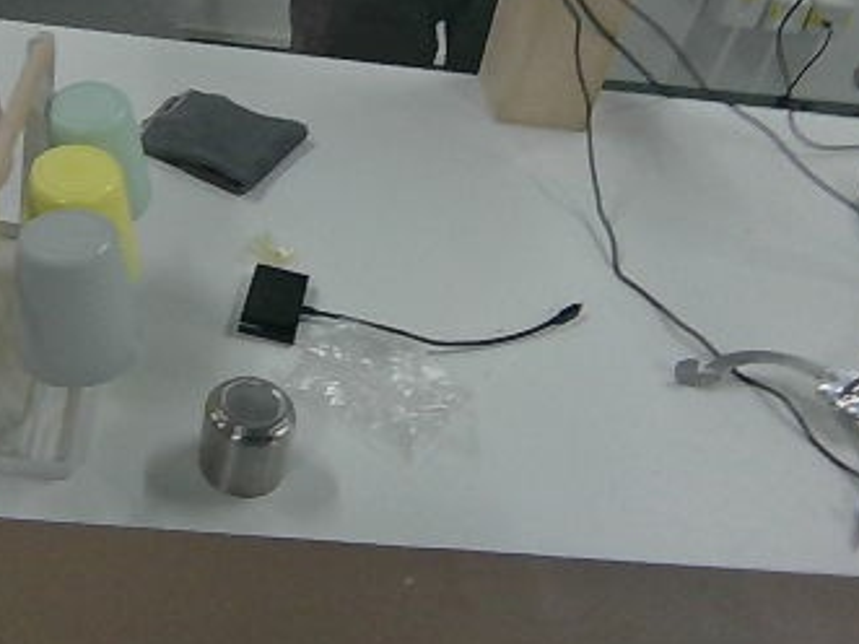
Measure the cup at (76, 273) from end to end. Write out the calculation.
True size ≈ 10.1 cm
Endpoints: (73, 210), (83, 386)
Apparent size = √((83 − 73)² + (386 − 210)²) = 176 px
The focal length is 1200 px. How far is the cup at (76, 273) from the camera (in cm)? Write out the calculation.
Depth = focal length × true size / apparent size = 1200 × 10.1 / 176 = 68.9 cm
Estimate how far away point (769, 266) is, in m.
1.052
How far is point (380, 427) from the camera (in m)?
0.814
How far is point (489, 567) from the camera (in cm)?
60.3
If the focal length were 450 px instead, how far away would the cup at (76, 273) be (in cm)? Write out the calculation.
Depth = focal length × true size / apparent size = 450 × 10.1 / 176 = 25.8 cm
